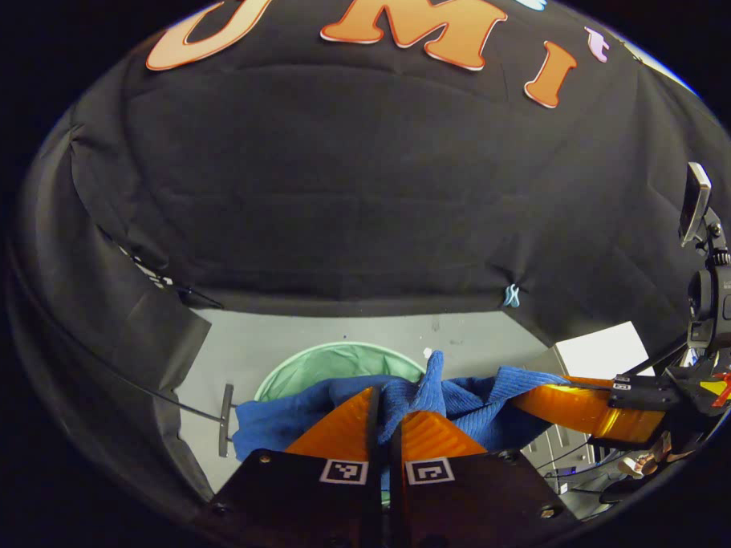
[request] Out of the point at x=416, y=318 and the point at x=395, y=420, which is closer in?
[reply] point at x=395, y=420
[request] Out of the point at x=489, y=359 and the point at x=404, y=436, which is closer in?
[reply] point at x=404, y=436
[request] Out of the point at x=302, y=458 and the point at x=416, y=426, which is closer in?
[reply] point at x=302, y=458
[request] what is distance of the point at x=388, y=424 to the camera
Use cm. Digits only.
[reply] 10.1
[request] Length of the straight line joining the point at x=489, y=359 and the point at x=395, y=420 (cm)? Digits only.
[reply] 47.6
